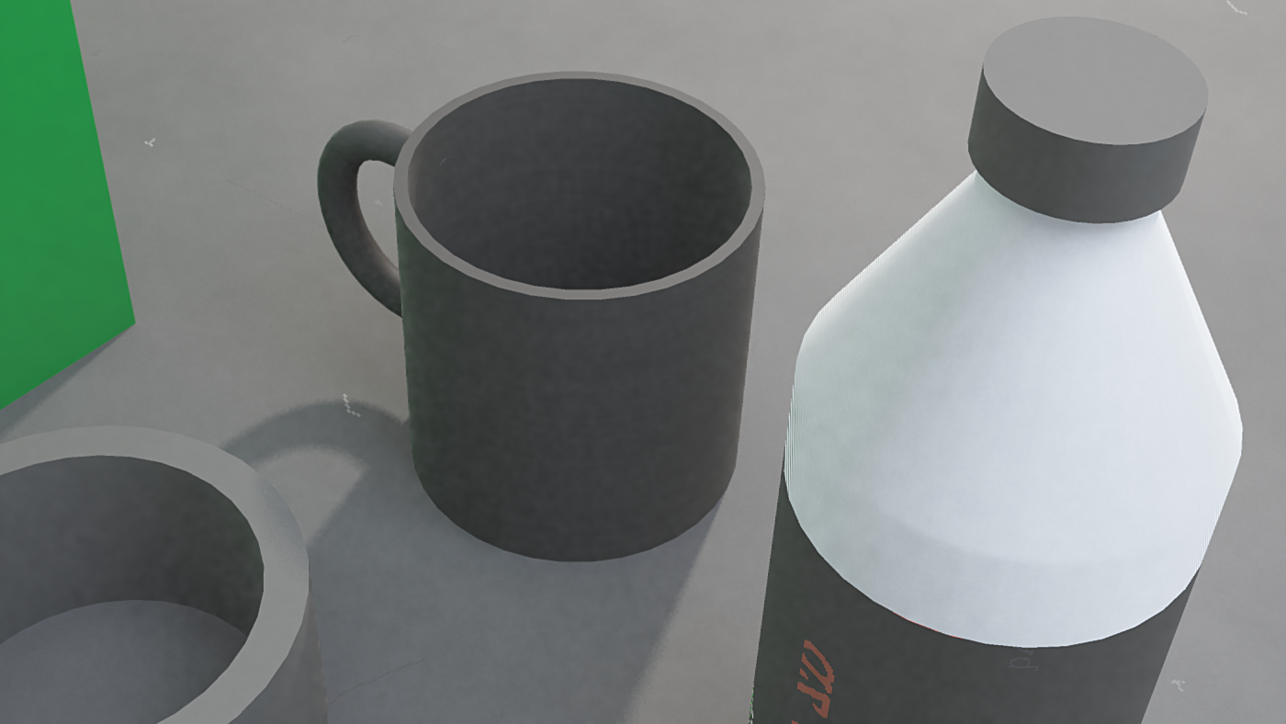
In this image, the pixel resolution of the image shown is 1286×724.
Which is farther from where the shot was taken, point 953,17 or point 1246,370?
point 953,17

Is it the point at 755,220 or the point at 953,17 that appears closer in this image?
the point at 755,220

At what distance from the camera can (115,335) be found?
48.6 centimetres

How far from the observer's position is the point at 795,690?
0.312 meters

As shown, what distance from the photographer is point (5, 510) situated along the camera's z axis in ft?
1.281

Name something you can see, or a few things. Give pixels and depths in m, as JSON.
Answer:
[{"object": "mug", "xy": [557, 370], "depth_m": 0.393}]

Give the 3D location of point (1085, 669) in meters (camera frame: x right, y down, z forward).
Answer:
(0.068, 0.047, 0.281)

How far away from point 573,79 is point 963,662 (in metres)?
0.204

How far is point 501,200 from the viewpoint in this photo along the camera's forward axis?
1.492 feet

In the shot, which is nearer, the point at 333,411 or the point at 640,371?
the point at 640,371

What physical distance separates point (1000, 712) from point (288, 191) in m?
0.312

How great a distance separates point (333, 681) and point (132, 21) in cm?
27.8

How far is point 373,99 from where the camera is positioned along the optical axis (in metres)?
0.569

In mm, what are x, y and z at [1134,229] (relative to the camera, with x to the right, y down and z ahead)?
(67, -18, 250)

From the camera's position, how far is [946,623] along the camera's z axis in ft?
0.901

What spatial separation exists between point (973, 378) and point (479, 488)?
0.625 ft

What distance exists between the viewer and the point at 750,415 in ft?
1.554

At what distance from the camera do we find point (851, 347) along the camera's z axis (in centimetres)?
27.5
